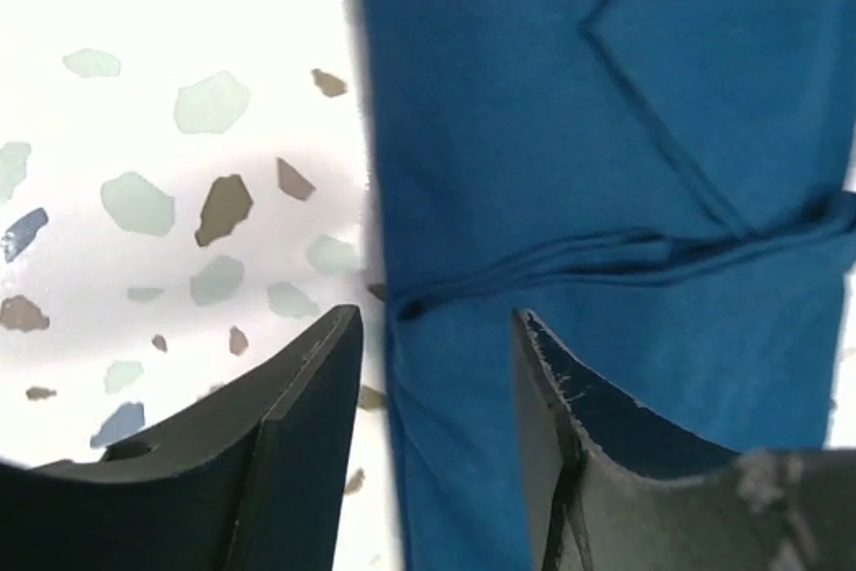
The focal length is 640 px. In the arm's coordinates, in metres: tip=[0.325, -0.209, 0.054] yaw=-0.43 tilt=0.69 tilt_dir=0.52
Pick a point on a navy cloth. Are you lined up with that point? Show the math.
Navy cloth: at (619, 5)
Going straight down, the gripper lands at: (368, 252)
Error right in the image ≈ 0.086 m
Error up in the image ≈ 0.072 m
Image right, in the arm's axes = (cos(yaw), sin(yaw)) = (cos(-0.43), sin(-0.43)) = (0.909, -0.417)
Image up, in the arm's axes = (-sin(yaw), cos(yaw)) = (0.417, 0.909)
Move = error right × image right + error up × image up = 0.086 × (0.909, -0.417) + 0.072 × (0.417, 0.909) = (0.108, 0.030) m
Goal = tip + move = (0.325, -0.209) + (0.108, 0.030) = (0.433, -0.179) m
Length of the move = √(0.108² + 0.030²) = 0.112 m
Lined up (within 0.02 m)? 0.112 ≥ 0.02, so no
